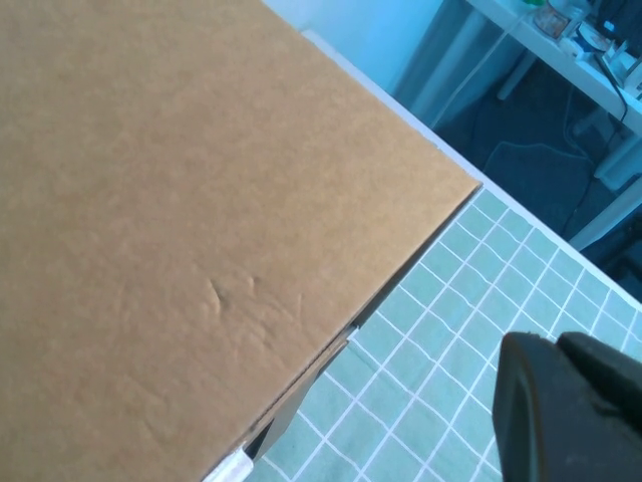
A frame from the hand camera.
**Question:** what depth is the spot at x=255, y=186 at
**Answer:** Approx. 0.227 meters.

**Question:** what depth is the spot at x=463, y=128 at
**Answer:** Approx. 2.002 meters.

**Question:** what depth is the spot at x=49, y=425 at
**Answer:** Approx. 0.155 meters.

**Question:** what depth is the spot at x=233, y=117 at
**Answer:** Approx. 0.244 meters.

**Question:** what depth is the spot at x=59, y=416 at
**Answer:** Approx. 0.157 meters.

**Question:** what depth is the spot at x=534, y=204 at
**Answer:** Approx. 1.914 meters.

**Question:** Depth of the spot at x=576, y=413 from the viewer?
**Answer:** Approx. 0.076 meters.

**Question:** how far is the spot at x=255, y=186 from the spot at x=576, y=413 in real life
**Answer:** Approx. 0.167 meters.

